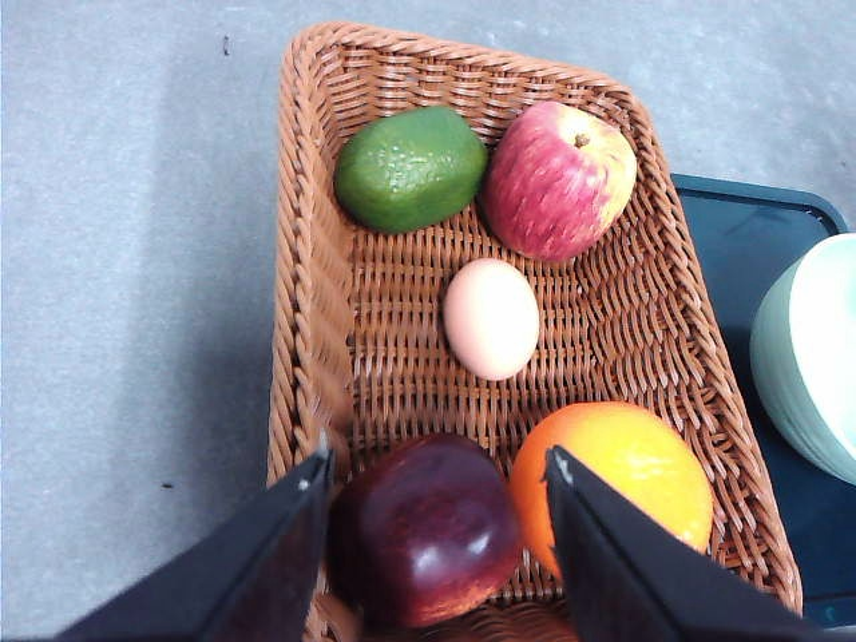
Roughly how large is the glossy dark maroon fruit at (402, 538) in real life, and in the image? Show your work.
Real size ≈ 6.6 cm
Opposite edges: (329, 563), (511, 502)
Size in pixels = √((511 - 329)² + (563 - 502)²) = 192 px
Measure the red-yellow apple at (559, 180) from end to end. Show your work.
Real size ≈ 7.6 cm
Opposite edges: (523, 254), (592, 115)
Size in pixels = √((592 - 523)² + (254 - 115)²) = 155 px
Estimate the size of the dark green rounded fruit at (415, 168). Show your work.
Real size ≈ 7.6 cm
Opposite edges: (336, 190), (486, 150)
Size in pixels = √((486 - 336)² + (190 - 150)²) = 155 px
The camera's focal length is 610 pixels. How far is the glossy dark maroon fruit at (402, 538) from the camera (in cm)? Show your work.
Distance from the camera = focal length × real size / size in pixels = 610 × 6.6 / 192 = 21.0 cm
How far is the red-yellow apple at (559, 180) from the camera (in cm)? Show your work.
Distance from the camera = focal length × real size / size in pixels = 610 × 7.6 / 155 = 29.9 cm
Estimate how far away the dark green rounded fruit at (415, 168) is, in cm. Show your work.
Distance from the camera = focal length × real size / size in pixels = 610 × 7.6 / 155 = 29.9 cm
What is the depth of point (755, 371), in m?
0.323
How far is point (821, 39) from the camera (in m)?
0.573
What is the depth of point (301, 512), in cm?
10.1
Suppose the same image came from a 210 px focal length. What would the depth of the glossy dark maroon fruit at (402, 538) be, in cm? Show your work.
Distance from the camera = focal length × real size / size in pixels = 210 × 6.6 / 192 = 7.2 cm
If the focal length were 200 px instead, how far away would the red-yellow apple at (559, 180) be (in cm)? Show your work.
Distance from the camera = focal length × real size / size in pixels = 200 × 7.6 / 155 = 9.8 cm
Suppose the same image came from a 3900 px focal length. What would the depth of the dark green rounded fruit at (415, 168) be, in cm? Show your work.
Distance from the camera = focal length × real size / size in pixels = 3900 × 7.6 / 155 = 191.2 cm
